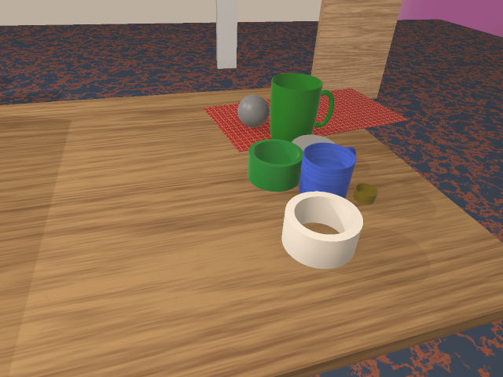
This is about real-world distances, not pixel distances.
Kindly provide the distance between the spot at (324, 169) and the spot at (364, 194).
About 4.2 inches
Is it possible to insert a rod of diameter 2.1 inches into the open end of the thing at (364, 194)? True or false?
False
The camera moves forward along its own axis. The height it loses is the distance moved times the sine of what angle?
About 36 degrees
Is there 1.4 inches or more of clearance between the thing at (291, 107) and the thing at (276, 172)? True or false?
True
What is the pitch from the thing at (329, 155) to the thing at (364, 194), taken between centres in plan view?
About 2.6 inches
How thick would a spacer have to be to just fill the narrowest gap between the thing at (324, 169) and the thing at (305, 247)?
About 1.2 inches
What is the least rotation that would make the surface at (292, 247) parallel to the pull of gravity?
About 0 degrees
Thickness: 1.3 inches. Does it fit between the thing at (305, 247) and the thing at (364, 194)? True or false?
True
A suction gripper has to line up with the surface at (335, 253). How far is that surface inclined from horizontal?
About 90 degrees
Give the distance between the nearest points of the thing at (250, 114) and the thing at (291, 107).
About 0.3 inches
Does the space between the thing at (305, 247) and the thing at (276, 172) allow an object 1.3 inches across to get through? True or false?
True
